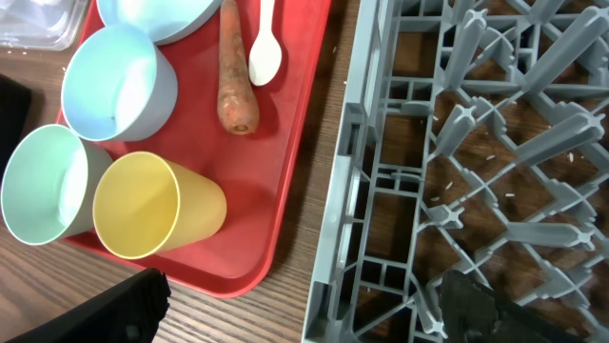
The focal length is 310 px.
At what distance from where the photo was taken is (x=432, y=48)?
257mm

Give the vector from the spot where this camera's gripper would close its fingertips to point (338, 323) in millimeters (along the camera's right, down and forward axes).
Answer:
(23, 59, 93)

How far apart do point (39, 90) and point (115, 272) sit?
0.885 feet

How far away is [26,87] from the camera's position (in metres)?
0.407

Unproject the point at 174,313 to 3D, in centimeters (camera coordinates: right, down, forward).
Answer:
(-12.1, 13.7, 29.2)

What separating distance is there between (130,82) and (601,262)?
446mm

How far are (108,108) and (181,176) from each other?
19.5cm

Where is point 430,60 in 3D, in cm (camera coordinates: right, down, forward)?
(10.8, -9.2, 25.6)

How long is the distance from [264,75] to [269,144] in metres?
0.064

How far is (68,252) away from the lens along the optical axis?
34.4cm

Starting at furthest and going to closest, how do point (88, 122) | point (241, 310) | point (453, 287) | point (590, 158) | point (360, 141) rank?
point (88, 122)
point (241, 310)
point (590, 158)
point (360, 141)
point (453, 287)

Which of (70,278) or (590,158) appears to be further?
(70,278)

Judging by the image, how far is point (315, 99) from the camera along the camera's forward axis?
0.924 ft

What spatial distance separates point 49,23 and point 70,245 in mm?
283

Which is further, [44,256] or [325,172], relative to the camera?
[44,256]

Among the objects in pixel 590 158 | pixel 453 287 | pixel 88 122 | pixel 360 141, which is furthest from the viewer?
pixel 88 122

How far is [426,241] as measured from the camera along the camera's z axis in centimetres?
23.5

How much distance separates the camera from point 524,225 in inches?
7.07

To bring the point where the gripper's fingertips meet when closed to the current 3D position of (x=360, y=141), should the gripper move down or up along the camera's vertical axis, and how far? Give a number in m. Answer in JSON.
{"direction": "up", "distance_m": 0.052}

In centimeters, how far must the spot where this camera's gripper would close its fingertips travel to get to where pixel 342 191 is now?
7.3

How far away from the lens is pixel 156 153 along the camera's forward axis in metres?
0.323

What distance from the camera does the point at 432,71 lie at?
10.00 inches

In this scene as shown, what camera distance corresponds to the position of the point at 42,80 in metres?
0.401

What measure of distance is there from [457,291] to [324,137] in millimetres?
200

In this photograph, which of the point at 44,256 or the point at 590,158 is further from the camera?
the point at 44,256

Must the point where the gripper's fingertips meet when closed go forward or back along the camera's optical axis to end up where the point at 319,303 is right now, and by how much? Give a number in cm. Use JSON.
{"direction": "forward", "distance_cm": 7.1}

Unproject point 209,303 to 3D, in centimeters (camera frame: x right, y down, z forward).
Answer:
(-8.4, 12.2, 28.3)
